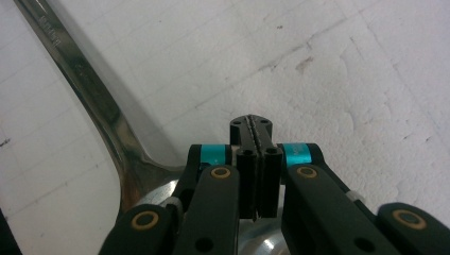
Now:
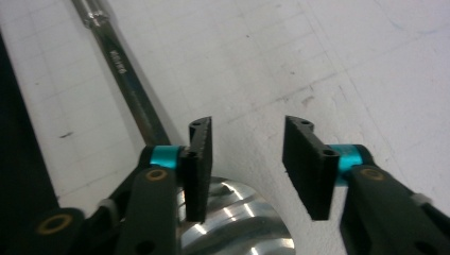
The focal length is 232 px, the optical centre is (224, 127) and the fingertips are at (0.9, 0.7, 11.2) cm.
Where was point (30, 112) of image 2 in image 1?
out of view
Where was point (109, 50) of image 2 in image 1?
[38, 17]
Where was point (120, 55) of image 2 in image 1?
[50, 22]
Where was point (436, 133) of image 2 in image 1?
out of view
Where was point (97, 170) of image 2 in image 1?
[44, 183]
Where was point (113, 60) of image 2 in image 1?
[43, 28]
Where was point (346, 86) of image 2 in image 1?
[361, 36]
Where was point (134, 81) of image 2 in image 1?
[75, 56]
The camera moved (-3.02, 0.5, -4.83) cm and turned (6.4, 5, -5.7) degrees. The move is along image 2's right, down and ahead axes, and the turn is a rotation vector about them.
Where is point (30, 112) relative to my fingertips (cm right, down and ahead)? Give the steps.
In image 1: out of view, so can't triangulate
Estimated depth ≈ 18.5 cm
Right of the camera ≈ -15.7 cm
Down from the camera ≈ -1.2 cm
From the fingertips = (right, down, depth) - fingertips = (-15.7, -1.2, 18.5) - (0.9, 0.7, 11.2) = (-16.6, -1.9, 7.3) cm
If I closed now, would that point be between the fingertips? no
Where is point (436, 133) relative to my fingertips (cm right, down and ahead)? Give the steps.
In image 1: out of view, so can't triangulate
Estimated depth ≈ 17.3 cm
Right of the camera ≈ 16.0 cm
Down from the camera ≈ 0.5 cm
From the fingertips = (right, down, depth) - fingertips = (16.0, 0.5, 17.3) - (0.9, 0.7, 11.2) = (15.1, -0.2, 6.1) cm
If I closed now, would that point be between the fingertips? no
